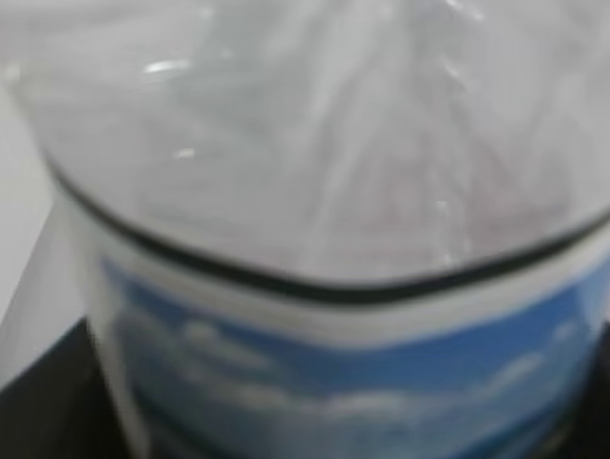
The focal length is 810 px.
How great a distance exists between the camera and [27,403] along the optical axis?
0.283 ft

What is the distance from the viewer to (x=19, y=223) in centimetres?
37.5

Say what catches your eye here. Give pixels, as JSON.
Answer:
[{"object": "bottle", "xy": [341, 75]}]

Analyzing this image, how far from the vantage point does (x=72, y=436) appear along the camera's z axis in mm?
81

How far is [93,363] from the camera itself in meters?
0.09

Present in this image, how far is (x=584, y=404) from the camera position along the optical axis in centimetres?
8.5

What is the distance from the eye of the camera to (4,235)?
36.7 cm

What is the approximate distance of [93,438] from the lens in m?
0.09
